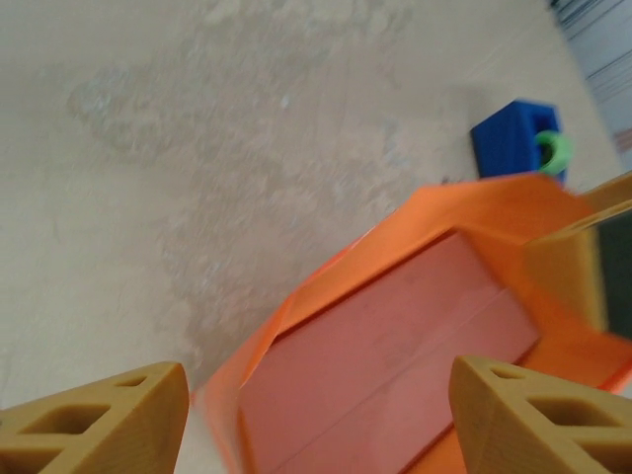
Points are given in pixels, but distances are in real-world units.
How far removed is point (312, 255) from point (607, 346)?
211 millimetres

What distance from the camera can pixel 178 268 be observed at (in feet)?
0.94

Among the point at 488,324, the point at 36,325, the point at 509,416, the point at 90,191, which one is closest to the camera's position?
the point at 509,416

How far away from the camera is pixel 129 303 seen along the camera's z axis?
270 millimetres

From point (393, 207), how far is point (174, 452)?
0.32 metres

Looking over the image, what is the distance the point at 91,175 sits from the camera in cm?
28.3

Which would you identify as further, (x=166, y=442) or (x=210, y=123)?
(x=210, y=123)

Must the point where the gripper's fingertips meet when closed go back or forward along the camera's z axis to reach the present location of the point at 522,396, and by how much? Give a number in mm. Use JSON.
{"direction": "back", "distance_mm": 24}

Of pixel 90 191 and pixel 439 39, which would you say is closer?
pixel 90 191

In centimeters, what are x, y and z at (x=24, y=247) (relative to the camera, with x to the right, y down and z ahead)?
(-19.3, 0.9, 25.5)

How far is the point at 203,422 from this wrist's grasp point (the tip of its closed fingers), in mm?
213

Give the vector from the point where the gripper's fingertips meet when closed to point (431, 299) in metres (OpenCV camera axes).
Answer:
(0.059, -0.002, 0.099)

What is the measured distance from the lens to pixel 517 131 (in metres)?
0.38

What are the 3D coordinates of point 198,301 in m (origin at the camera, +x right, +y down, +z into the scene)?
(-0.084, 0.050, 0.287)

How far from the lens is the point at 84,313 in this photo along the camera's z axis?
0.848 feet

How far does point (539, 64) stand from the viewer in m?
0.53

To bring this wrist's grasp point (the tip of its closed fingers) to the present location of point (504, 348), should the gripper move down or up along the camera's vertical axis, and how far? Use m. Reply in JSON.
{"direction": "down", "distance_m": 0.023}

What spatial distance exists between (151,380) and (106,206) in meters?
0.24

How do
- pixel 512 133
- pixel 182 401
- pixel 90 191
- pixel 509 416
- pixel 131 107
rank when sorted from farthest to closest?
pixel 512 133
pixel 131 107
pixel 90 191
pixel 182 401
pixel 509 416

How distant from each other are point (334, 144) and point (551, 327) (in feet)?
0.80

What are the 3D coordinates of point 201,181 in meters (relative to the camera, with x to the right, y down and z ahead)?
(-0.089, -0.043, 0.313)

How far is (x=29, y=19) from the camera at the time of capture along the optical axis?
0.969ft

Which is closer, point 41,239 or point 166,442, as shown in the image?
point 166,442

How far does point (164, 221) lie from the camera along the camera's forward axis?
0.962 feet

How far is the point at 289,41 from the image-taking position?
382mm

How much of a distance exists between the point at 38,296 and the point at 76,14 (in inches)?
8.99

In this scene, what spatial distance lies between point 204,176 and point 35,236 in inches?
4.93
